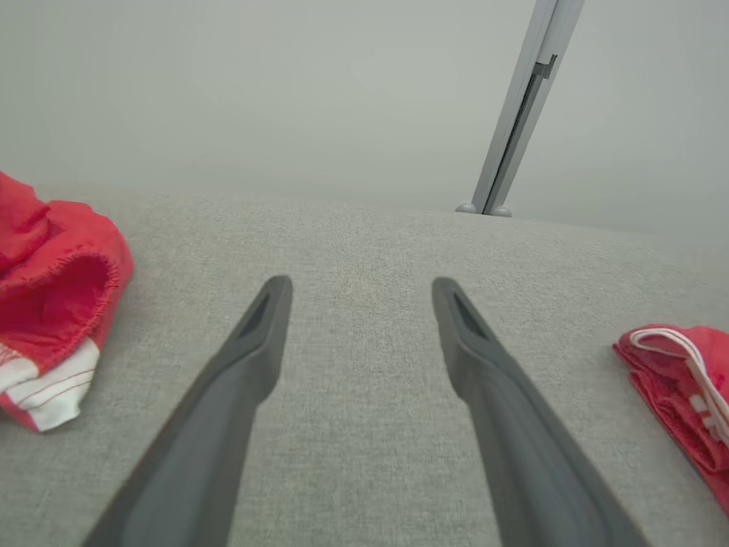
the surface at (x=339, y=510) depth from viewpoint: 15.0 centimetres
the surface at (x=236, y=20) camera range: 50.6 centimetres
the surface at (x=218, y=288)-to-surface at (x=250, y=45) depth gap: 28.4 centimetres
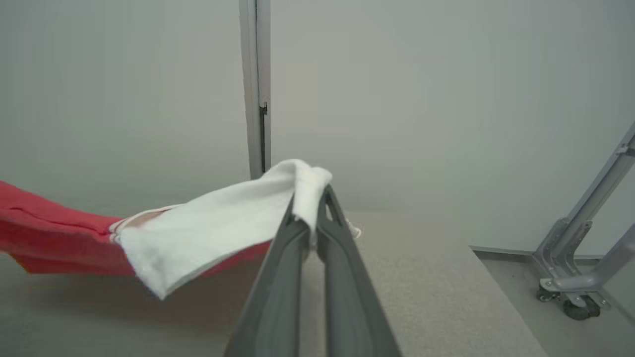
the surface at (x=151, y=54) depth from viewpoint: 57.0 centimetres
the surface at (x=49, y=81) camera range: 59.9 centimetres
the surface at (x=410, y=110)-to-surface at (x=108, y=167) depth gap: 9.8 centimetres
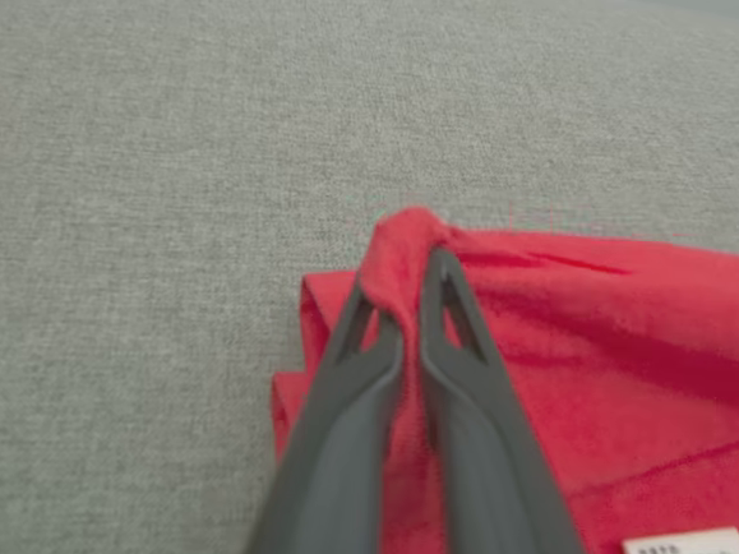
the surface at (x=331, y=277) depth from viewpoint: 15.5 centimetres
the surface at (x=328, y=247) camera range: 17.0 centimetres
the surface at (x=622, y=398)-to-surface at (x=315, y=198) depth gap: 3.6 centimetres
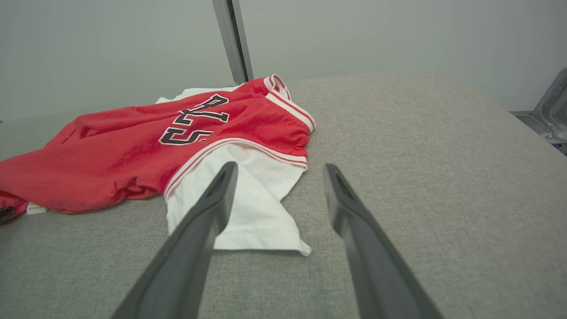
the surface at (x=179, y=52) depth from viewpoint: 60.7 centimetres
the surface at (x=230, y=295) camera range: 15.0 centimetres
